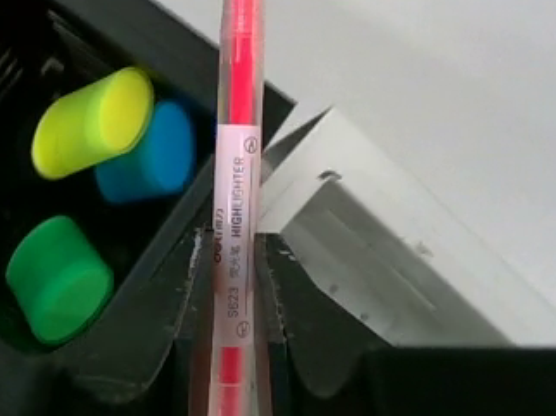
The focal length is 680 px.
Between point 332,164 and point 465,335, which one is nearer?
point 332,164

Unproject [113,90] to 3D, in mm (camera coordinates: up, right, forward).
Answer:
(30, -42, 170)

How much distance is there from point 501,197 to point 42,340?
0.755 ft

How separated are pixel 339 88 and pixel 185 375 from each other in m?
0.240

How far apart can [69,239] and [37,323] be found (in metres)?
0.027

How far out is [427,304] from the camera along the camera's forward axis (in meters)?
0.209

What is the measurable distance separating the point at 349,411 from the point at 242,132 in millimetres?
98

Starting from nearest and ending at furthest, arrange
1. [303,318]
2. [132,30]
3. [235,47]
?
[303,318], [235,47], [132,30]

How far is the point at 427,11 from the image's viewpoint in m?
0.324

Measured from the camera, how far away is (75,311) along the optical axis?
0.576 ft

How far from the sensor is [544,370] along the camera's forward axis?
0.115 feet

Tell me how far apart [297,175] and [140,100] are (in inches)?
1.78

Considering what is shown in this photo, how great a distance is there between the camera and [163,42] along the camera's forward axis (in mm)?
170

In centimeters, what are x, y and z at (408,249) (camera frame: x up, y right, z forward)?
(-1.1, 3.4, 18.3)

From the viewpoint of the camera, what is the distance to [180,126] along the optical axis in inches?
7.12

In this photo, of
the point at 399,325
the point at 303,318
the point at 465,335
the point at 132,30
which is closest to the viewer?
the point at 303,318

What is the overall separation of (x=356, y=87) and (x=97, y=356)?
25.5cm

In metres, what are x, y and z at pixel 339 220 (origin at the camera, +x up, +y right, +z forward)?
(-0.003, 0.018, 0.203)

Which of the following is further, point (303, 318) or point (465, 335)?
point (465, 335)

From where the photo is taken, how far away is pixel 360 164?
180 millimetres

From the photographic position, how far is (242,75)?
0.134 m

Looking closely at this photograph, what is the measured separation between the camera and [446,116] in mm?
325

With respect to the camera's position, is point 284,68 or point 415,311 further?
point 284,68
